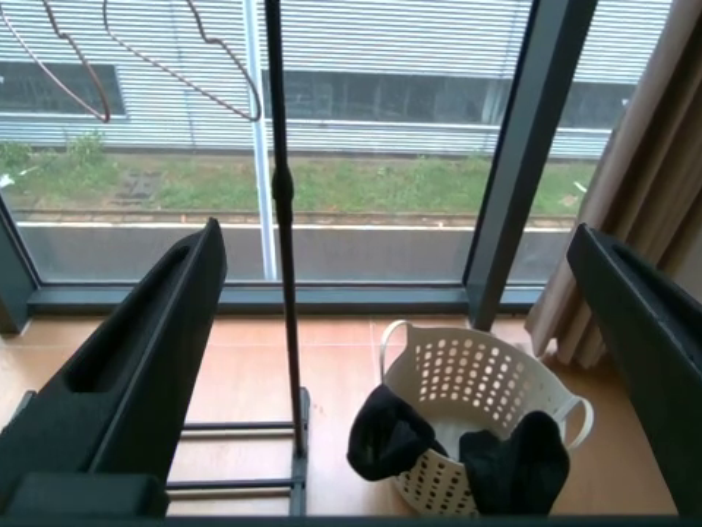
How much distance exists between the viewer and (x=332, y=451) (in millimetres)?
1200

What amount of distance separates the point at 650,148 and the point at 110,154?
137.1 centimetres

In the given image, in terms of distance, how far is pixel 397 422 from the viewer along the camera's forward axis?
3.075 feet

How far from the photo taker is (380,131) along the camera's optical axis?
1.319 meters

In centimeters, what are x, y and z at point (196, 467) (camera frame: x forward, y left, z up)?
(114.6, 36.7, -48.8)

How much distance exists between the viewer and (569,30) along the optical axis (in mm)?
1023

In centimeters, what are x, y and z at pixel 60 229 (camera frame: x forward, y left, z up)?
(146.4, 87.9, 10.5)

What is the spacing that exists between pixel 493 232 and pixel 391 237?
0.333 metres

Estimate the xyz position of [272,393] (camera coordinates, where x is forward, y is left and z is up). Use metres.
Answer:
(1.313, 0.212, -0.355)

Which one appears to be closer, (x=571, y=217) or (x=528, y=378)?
(x=528, y=378)

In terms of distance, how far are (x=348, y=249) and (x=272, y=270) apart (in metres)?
0.266

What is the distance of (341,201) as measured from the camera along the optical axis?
1.459 m

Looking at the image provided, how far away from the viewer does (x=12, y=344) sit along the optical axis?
4.545 ft

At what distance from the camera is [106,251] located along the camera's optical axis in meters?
1.527

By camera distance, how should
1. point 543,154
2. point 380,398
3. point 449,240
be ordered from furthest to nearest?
point 449,240, point 543,154, point 380,398

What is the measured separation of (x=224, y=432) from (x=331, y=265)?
25.10 inches

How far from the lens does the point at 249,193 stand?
1.425m

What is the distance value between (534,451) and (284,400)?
680 millimetres

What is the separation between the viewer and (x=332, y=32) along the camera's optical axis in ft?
3.770

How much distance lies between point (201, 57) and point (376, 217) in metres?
0.663

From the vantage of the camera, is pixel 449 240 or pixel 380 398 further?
pixel 449 240

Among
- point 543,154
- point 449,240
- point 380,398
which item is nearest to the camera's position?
point 380,398

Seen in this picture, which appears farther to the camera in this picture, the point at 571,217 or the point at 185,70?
the point at 571,217
